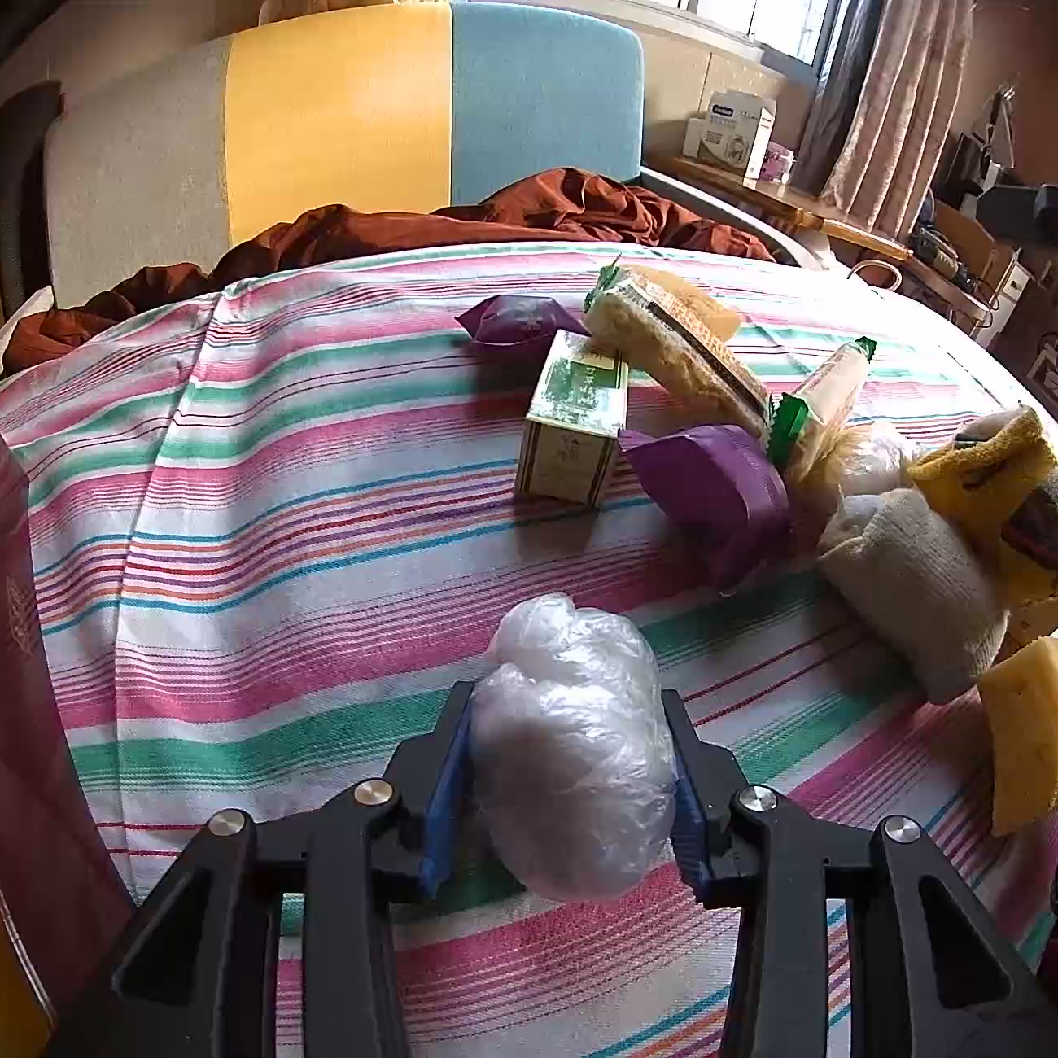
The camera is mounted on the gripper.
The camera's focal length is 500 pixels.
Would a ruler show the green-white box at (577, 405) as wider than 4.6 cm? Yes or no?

No.

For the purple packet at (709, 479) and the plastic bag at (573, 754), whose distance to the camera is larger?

purple packet

